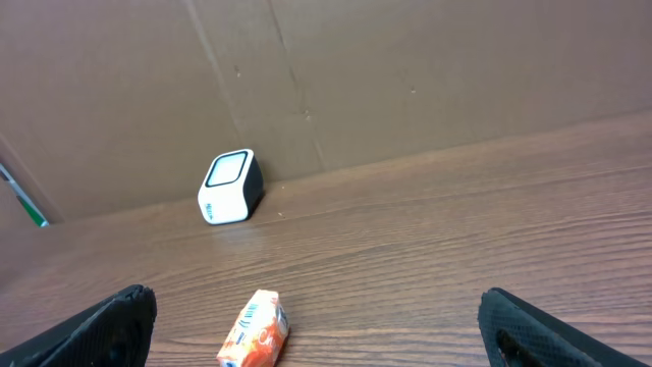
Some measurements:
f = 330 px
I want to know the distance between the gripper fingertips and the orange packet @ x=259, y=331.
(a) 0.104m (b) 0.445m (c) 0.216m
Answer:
c
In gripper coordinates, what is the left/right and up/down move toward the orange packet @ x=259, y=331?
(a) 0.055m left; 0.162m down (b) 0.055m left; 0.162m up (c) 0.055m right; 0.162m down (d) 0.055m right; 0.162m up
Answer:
a
